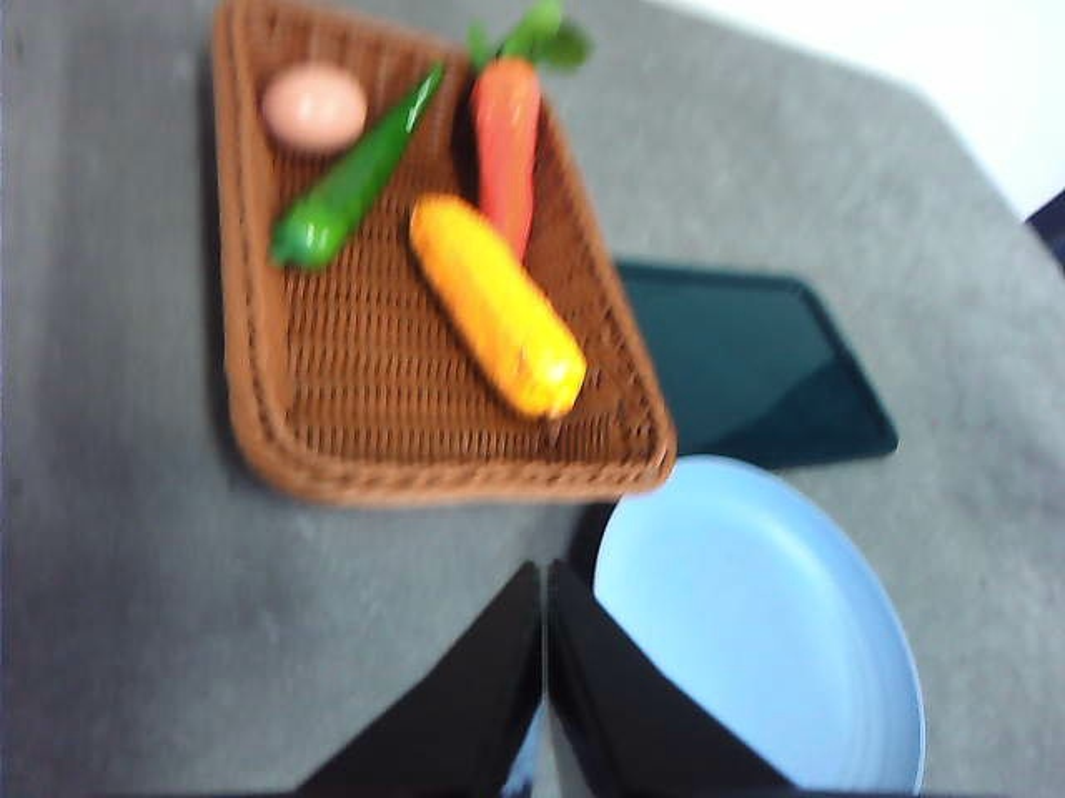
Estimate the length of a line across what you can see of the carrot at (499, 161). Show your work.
Real span ≈ 3.3 cm
Edge pixels: (478, 161), (534, 161)
Apparent span = 534 - 478 = 56 px
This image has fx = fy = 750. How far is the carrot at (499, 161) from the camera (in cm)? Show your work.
Distance from the camera = focal length · real span / apparent span = 750 · 3.3 / 56 = 44.2 cm
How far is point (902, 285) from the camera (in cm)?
71.2
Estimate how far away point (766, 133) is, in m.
0.750
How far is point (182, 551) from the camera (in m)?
0.295
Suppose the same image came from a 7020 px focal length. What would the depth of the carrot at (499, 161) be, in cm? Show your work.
Distance from the camera = focal length · real span / apparent span = 7020 · 3.3 / 56 = 413.7 cm
